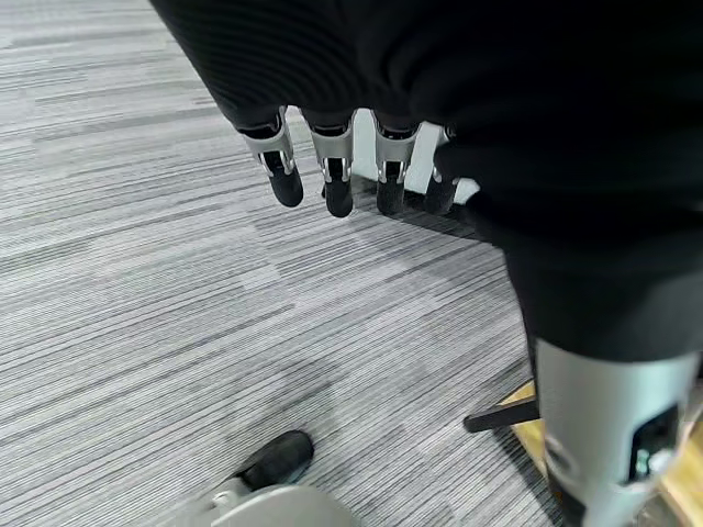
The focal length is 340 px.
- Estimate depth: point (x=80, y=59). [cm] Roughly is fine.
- The depth is 88 cm.
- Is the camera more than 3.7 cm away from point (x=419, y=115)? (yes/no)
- yes
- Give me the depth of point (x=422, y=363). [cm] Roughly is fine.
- 67 cm from the camera.
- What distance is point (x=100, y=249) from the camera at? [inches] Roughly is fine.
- Estimated at 26 in.
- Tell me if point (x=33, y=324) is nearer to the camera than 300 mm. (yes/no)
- no
